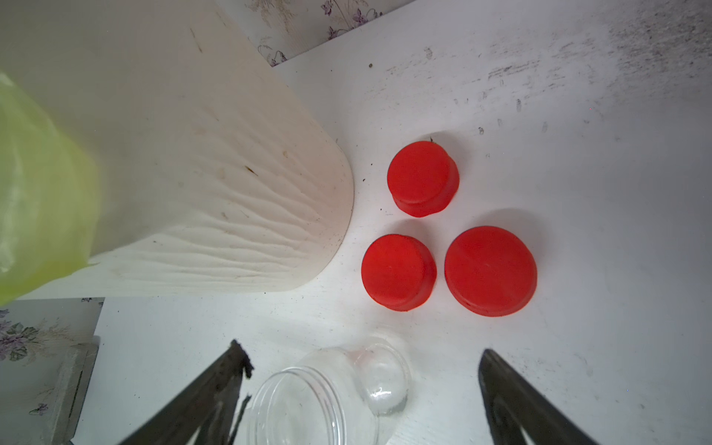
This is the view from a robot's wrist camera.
Is it true that the jar seen at (332, 401) is closer to the camera than the red cap seen at (424, 177)?
yes
Which of the jar seen at (332, 401) or the red cap seen at (424, 177) sits with a smaller gap to the image's upper border?
the red cap
Using a depth slice that isolates whichever of the jar seen at (332, 401) and the red cap seen at (424, 177) is nearer, would the slice contain the red cap seen at (424, 177)?
no
